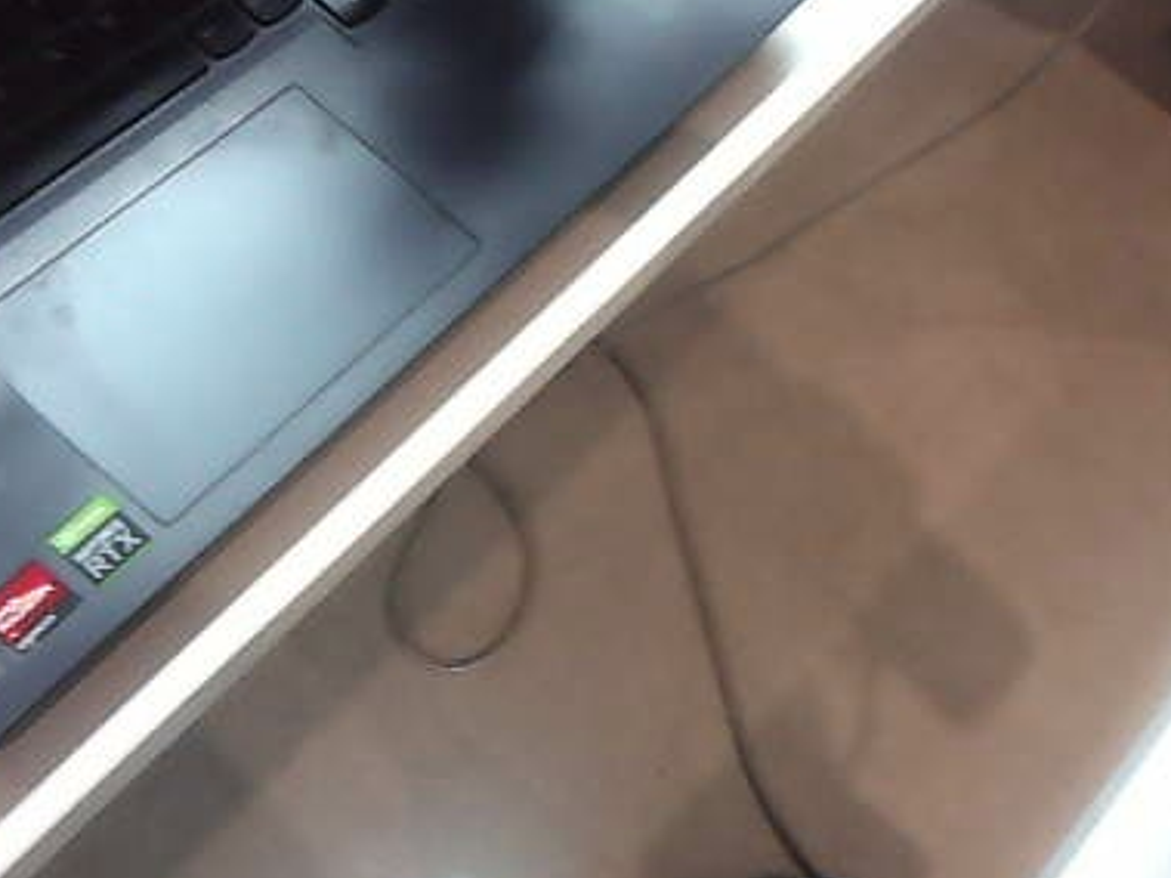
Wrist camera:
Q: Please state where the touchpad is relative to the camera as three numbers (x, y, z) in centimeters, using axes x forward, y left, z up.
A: [37.9, 11.5, 1.8]
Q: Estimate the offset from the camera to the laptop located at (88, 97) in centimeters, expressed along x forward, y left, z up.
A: [40.1, 15.3, 8.2]
